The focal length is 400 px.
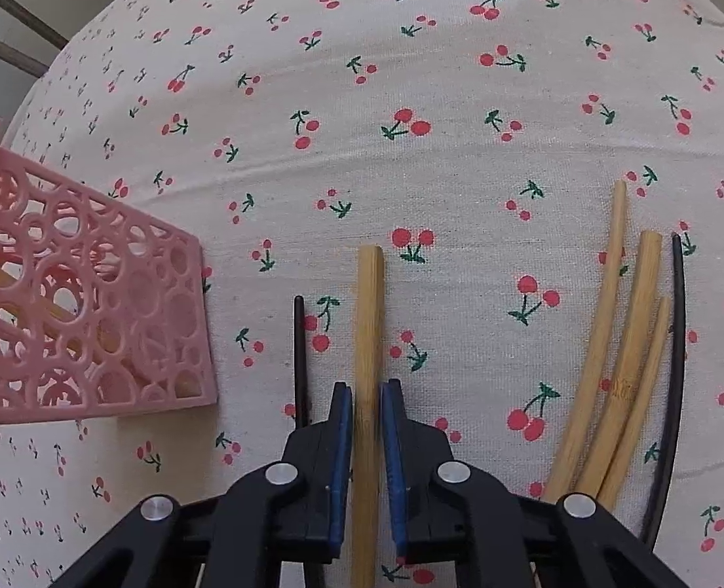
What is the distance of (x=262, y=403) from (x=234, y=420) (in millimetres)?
14

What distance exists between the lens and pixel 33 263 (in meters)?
0.076

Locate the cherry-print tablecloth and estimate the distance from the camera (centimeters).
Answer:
[441, 61], 13.5 centimeters

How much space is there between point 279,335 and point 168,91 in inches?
5.77

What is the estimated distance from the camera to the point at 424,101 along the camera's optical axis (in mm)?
136

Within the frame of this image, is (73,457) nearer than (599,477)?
No

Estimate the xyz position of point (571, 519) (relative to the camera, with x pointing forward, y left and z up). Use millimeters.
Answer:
(61, -40, -43)

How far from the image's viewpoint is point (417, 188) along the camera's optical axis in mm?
133

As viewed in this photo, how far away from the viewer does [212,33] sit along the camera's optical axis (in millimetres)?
177

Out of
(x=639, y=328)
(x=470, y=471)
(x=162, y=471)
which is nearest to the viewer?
(x=470, y=471)

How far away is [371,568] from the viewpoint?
0.369 feet

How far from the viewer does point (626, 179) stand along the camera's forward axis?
0.113 meters

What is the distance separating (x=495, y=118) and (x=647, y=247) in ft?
0.224

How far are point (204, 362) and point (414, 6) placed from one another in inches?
6.72

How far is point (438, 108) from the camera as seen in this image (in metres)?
0.134

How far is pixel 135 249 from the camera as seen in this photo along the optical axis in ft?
0.397

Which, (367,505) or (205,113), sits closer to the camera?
(367,505)

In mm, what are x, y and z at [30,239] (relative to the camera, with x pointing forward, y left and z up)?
(75, 83, 14)
